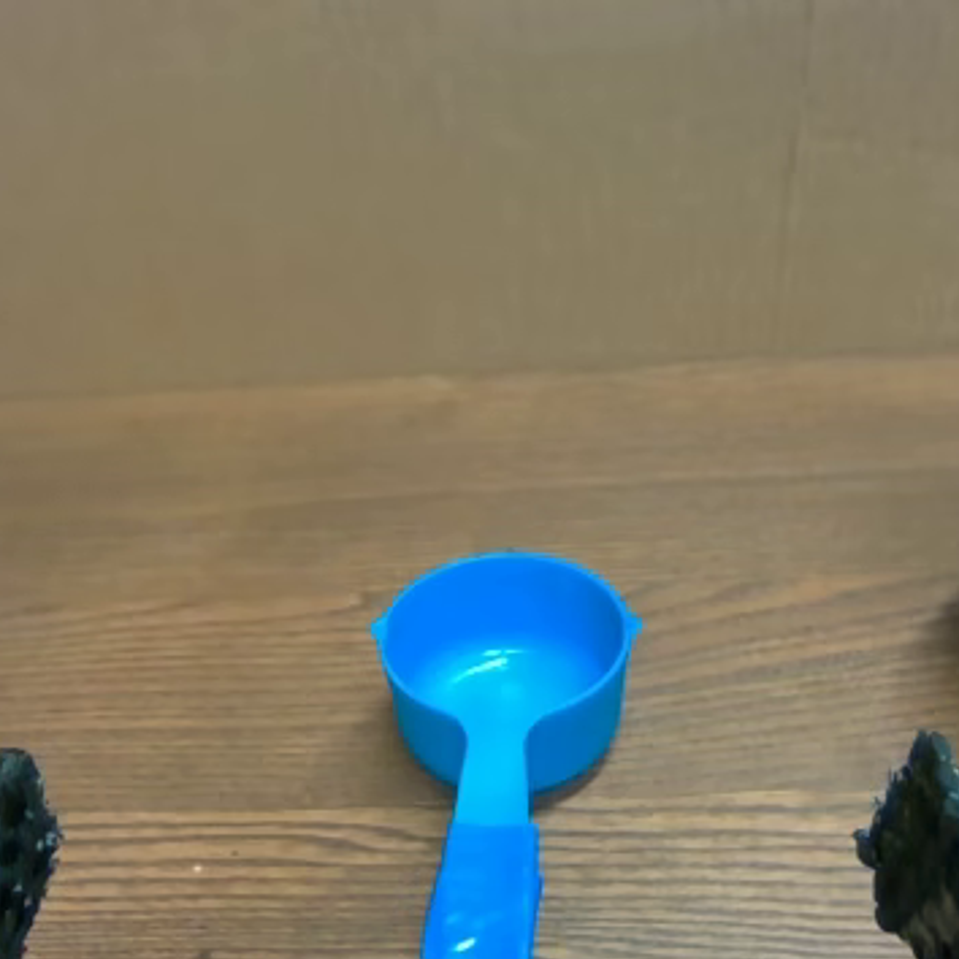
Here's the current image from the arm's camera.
### how far is the blue scoop at (507, 635) off the gripper centerline, left or right? A rough figure will do.
10 millimetres to the right

### Forward gap along the gripper's axis between gripper tips and the blue scoop at (507, 635)? A rough figure will do.
216 millimetres

